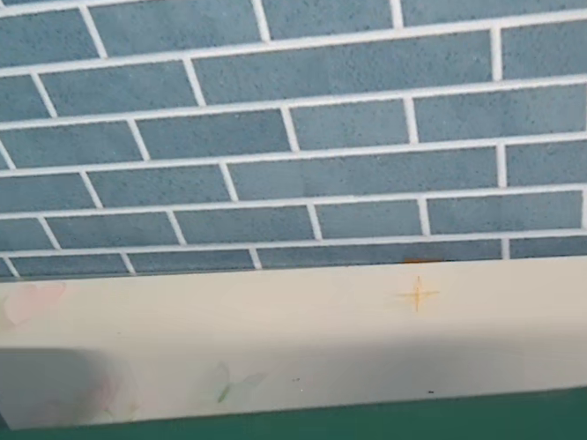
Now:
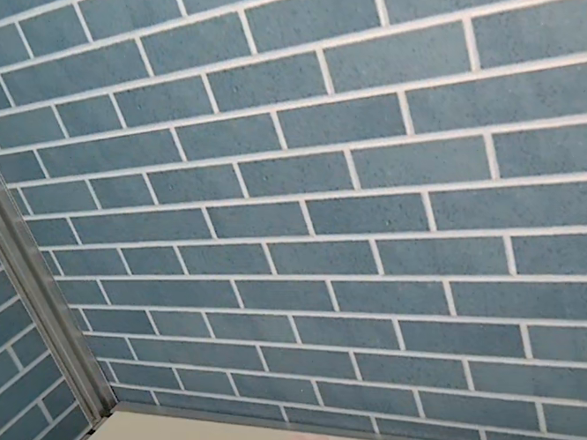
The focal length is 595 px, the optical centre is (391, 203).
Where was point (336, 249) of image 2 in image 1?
[41, 27]
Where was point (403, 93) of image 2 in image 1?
out of view
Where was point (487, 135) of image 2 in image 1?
out of view
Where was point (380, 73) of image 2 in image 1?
out of view
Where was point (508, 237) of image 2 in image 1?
out of view
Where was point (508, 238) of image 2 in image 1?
out of view
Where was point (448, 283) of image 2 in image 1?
[192, 62]
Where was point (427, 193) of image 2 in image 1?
out of view
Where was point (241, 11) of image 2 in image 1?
out of view
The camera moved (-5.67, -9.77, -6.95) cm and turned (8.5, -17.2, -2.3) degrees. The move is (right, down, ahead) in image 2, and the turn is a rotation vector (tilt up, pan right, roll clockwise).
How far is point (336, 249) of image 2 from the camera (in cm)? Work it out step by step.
Same point in image 1: (41, 27)
Lens distortion: small, but non-square pixels can throw off triangulation
Depth by eye: about 56.4 cm
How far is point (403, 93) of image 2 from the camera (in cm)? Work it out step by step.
Same point in image 1: out of view, so can't triangulate
Depth by eye: about 46.5 cm
